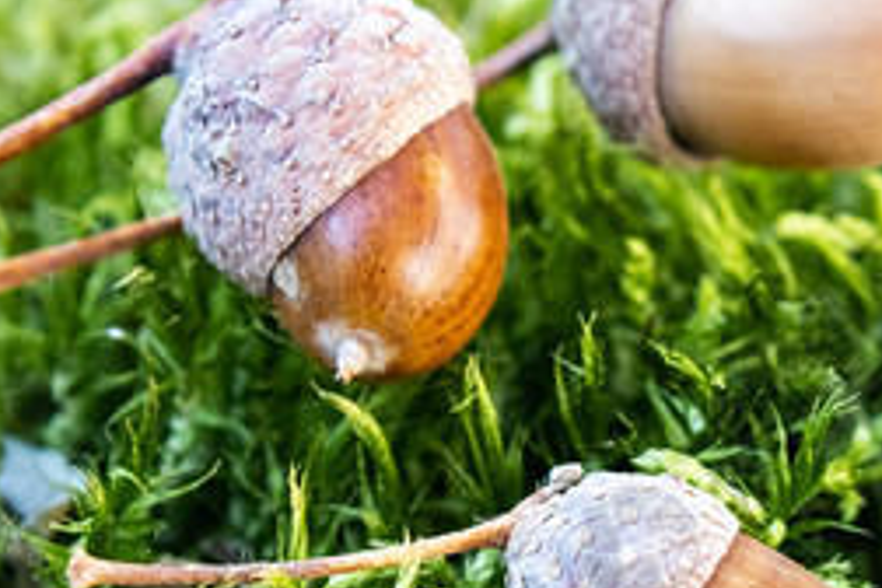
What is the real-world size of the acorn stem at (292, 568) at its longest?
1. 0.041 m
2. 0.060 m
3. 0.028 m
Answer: 3. 0.028 m
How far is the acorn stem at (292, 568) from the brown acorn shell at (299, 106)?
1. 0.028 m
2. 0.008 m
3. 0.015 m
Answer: 1. 0.028 m
